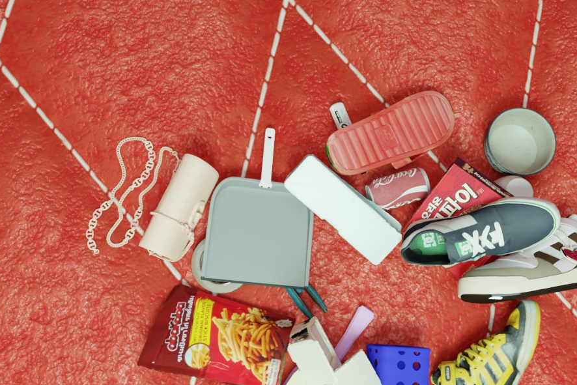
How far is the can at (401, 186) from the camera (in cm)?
97.4
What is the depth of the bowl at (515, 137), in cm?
99.9
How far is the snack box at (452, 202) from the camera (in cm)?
93.6
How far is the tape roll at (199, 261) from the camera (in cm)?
94.3
